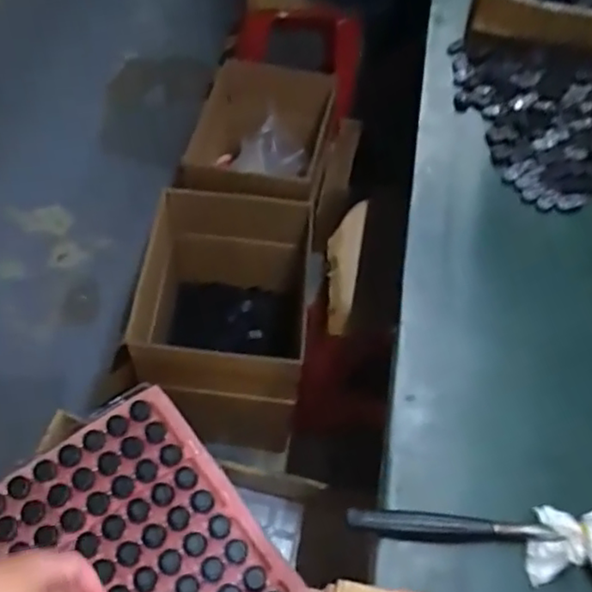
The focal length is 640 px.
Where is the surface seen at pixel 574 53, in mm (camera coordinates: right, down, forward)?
(362, -319, 904)

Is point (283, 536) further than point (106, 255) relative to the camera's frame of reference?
No

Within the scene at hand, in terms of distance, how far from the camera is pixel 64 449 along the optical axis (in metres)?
0.82

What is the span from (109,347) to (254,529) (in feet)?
2.58

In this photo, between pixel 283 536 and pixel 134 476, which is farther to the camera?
pixel 283 536

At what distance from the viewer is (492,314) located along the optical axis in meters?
0.73

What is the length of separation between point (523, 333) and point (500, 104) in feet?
1.08

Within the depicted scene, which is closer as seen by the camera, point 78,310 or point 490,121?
point 490,121

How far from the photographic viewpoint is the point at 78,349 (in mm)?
1492

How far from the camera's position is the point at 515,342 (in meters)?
0.72

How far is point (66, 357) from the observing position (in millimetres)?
1506

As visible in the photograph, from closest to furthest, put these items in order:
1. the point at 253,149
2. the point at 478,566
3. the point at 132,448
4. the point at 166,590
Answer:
the point at 478,566, the point at 166,590, the point at 132,448, the point at 253,149

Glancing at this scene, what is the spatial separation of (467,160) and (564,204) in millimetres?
125

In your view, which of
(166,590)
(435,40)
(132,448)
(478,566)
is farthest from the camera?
(435,40)

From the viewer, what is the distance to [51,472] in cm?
80.6

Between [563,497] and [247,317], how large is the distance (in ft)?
2.94

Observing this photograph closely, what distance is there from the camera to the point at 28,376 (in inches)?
59.59

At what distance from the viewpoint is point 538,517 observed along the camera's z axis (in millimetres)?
583

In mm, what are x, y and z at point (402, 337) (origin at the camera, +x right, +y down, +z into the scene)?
(110, 45, 701)

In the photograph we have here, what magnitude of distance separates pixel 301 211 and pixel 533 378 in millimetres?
615

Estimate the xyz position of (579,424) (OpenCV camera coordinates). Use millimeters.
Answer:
(281, 131, 678)

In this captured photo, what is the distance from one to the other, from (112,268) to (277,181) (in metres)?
0.49

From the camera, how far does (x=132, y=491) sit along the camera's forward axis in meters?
0.81
